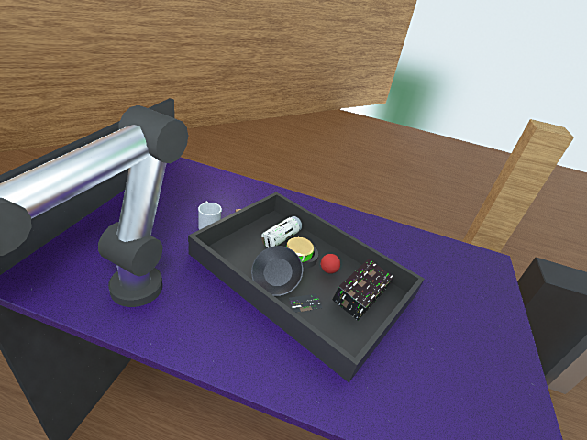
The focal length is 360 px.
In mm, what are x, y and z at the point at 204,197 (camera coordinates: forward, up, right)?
(1389, 86, -342)

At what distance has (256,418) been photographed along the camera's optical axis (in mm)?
1667

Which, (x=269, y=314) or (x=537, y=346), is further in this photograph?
(x=537, y=346)

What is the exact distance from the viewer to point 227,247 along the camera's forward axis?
1.180 m

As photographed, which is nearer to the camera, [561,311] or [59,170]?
[59,170]

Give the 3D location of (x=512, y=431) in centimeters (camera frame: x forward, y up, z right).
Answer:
(83.1, -48.3, 50.0)

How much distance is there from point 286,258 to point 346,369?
14.49 inches

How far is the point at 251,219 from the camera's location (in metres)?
1.293

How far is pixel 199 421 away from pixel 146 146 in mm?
1352

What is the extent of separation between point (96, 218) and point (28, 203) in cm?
57.4

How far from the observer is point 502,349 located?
1.016 m

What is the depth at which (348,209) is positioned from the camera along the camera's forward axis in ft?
4.848

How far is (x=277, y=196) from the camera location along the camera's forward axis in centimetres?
134.6

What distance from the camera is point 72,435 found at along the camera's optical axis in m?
1.501

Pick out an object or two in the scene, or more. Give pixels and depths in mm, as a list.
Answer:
- can (301,247): 1128 mm
- mug (208,210): 1251 mm
- jar (281,232): 1196 mm
- plate (277,269): 1087 mm

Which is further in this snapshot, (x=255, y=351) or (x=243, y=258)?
(x=243, y=258)

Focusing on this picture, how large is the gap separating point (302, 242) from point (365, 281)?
0.232 meters

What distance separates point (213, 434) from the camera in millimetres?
1587
